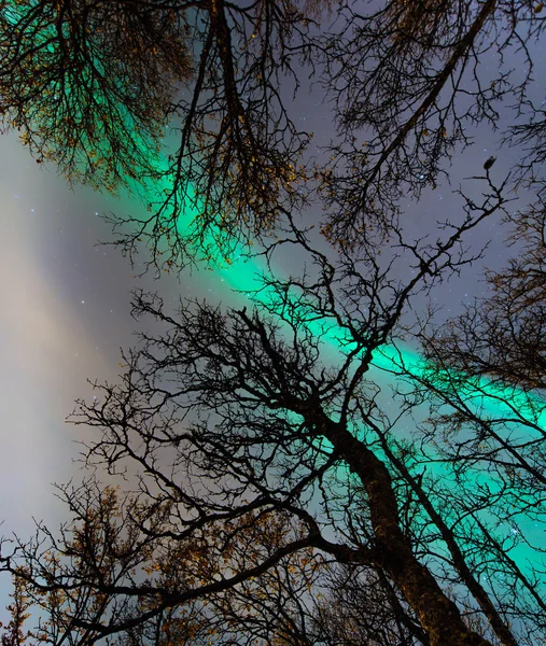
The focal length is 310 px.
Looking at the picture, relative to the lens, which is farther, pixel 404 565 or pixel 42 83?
pixel 42 83

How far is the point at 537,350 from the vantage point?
543cm

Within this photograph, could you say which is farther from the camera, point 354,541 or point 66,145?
point 66,145

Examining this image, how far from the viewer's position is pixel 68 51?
3699 mm

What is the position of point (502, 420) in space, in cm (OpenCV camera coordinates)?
(392, 166, 526)

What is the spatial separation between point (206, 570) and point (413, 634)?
438 centimetres

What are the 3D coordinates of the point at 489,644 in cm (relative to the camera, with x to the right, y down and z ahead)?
(144, 214, 205)

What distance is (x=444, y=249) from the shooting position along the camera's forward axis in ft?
13.6

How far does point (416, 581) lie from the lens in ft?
8.41

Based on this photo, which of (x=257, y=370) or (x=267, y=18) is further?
(x=257, y=370)

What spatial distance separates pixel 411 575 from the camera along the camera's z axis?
2.61 m

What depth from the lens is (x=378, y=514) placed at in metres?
3.32

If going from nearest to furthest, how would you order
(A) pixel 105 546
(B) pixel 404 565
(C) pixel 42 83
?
(B) pixel 404 565 → (C) pixel 42 83 → (A) pixel 105 546

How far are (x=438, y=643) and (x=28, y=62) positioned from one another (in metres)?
7.28

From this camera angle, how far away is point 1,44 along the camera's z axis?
12.1ft

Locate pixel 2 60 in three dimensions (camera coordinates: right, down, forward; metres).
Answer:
(-3.19, -3.09, 3.63)

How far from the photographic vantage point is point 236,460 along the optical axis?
11.4 ft

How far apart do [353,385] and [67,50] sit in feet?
18.0

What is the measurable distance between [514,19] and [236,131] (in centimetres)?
274

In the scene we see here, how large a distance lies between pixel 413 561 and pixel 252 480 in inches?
63.7

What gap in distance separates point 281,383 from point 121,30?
5.62 m

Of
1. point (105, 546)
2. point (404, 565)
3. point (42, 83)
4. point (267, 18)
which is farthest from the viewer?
point (105, 546)

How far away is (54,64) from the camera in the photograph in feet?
12.8
